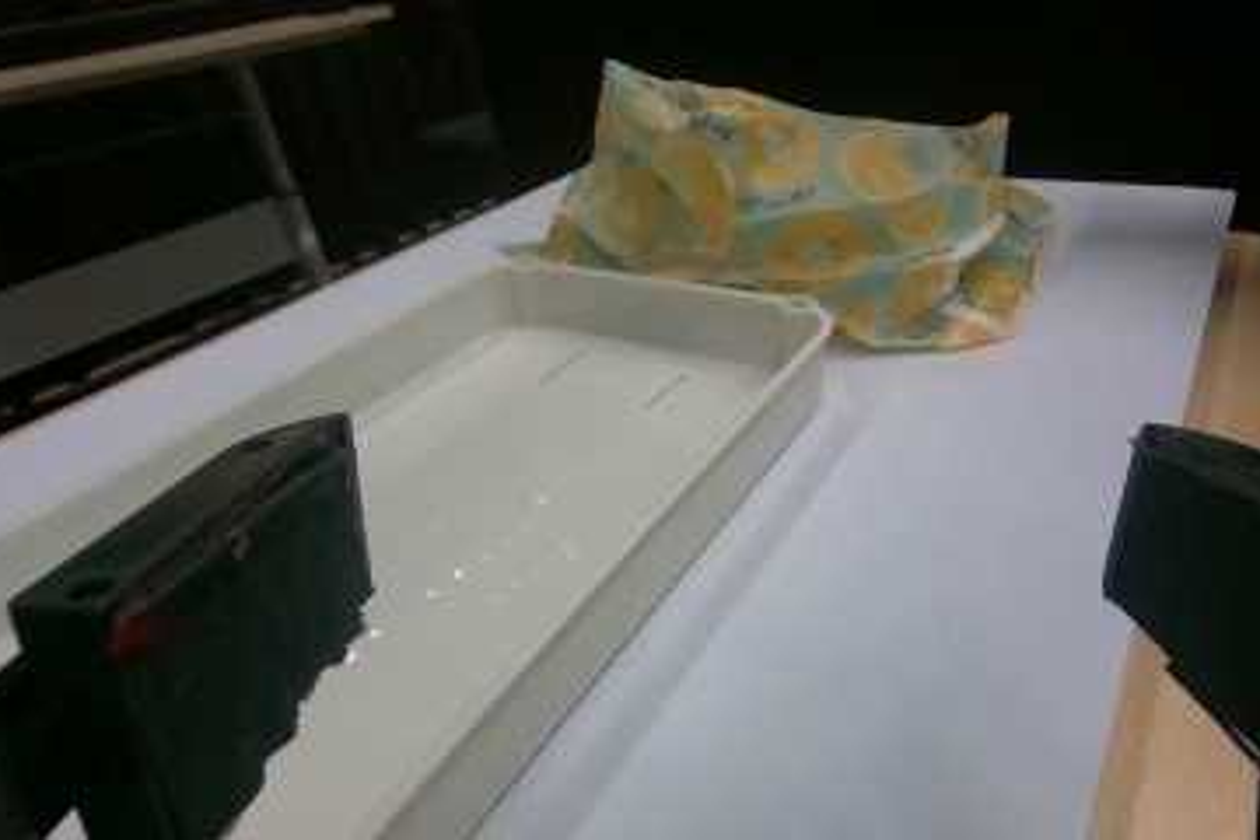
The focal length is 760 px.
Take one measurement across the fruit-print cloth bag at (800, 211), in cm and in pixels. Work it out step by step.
Real size ≈ 25.8 cm
Opposite edges: (572, 179), (1036, 245)
Size in the image = √((1036 - 572)² + (245 - 179)²) = 469 px
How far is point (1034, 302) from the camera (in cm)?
39.4
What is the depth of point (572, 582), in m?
0.261
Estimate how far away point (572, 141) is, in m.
1.371
